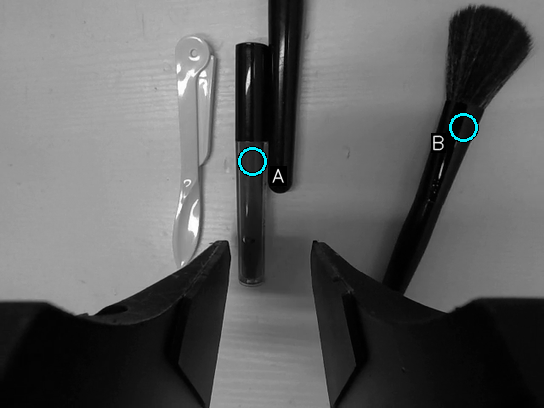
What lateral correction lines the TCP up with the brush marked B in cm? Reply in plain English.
Roughly 7.6 cm right for the brush marked B.

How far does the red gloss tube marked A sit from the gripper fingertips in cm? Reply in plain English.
approx 3.9 cm

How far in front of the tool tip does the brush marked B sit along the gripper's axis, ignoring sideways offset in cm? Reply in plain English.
Approx. 2.6 cm.

